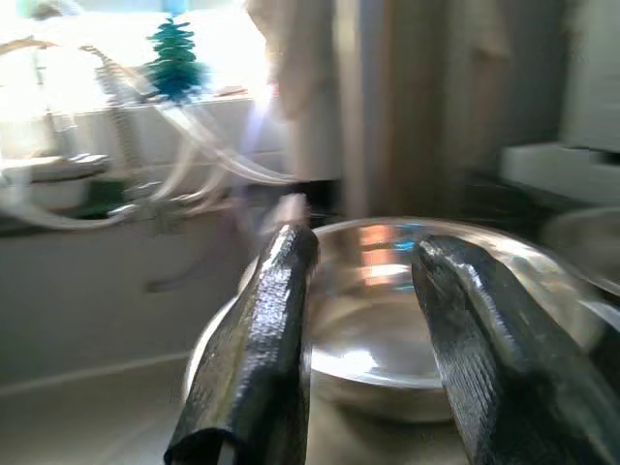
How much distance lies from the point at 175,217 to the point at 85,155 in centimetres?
16.7

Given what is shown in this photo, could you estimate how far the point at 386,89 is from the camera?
32.0 centimetres

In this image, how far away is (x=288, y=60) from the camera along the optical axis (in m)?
0.397

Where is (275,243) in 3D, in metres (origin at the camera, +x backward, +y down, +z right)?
(-0.086, 0.004, -0.008)

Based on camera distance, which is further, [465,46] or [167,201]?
[167,201]

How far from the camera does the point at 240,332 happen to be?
0.197 feet

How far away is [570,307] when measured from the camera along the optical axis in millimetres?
154

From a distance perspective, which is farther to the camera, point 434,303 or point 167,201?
point 167,201

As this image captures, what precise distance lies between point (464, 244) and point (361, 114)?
0.892ft

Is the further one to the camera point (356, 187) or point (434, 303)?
point (356, 187)

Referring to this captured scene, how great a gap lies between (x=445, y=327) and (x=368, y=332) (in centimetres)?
12.9

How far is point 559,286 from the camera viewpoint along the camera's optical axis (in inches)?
6.50

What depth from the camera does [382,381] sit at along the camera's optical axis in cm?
12.7

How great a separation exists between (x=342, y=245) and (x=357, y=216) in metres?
0.141

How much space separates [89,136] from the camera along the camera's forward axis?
47.8 centimetres

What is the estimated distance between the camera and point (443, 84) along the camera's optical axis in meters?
0.324

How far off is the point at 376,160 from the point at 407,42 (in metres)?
0.097

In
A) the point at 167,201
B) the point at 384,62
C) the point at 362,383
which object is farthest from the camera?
the point at 167,201

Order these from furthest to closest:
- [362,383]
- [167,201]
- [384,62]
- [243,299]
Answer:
1. [167,201]
2. [384,62]
3. [362,383]
4. [243,299]

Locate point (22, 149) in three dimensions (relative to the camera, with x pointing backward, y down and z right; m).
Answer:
(-0.465, -0.093, -0.350)

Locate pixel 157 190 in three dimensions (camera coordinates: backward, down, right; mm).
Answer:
(-395, -37, -158)

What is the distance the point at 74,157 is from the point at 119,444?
1.115 ft

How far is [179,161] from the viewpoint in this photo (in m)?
0.515
